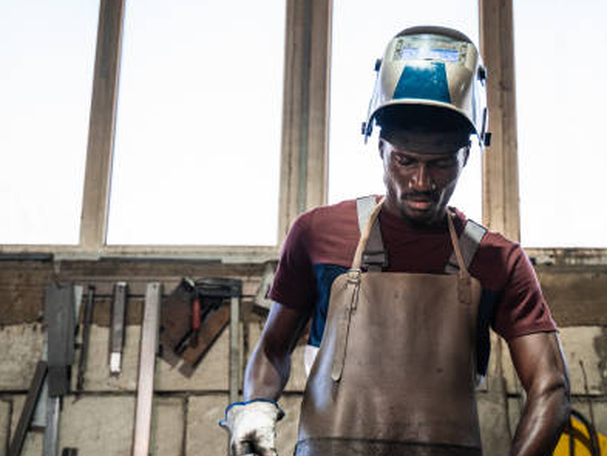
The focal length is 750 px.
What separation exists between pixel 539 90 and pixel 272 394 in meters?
2.35

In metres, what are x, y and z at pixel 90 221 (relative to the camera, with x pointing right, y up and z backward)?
(-1.01, 0.03, -3.63)

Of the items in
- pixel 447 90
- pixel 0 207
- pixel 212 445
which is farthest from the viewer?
pixel 0 207

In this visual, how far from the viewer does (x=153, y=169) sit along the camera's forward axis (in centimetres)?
375

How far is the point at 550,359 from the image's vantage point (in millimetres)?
1925

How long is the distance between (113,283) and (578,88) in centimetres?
242

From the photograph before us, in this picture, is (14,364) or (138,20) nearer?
(14,364)

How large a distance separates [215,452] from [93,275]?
972mm

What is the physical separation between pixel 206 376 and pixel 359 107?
4.96 ft

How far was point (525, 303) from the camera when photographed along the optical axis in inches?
79.2

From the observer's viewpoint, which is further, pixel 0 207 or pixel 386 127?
pixel 0 207

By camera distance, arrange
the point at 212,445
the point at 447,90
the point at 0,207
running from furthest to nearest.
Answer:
the point at 0,207 > the point at 212,445 > the point at 447,90

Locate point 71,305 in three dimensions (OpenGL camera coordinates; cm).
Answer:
(-102, -34, -336)

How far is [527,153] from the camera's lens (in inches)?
142

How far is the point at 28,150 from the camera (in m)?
3.83

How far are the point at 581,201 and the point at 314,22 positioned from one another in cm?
159

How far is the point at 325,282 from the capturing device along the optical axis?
6.87ft

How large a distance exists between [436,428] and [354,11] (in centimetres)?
261

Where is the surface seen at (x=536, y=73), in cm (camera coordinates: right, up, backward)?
(117, 78, -370)

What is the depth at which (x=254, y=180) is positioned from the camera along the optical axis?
368cm

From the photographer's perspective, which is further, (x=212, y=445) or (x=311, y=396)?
(x=212, y=445)

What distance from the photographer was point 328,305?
6.82 ft

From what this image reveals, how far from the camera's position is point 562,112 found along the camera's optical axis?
11.9ft
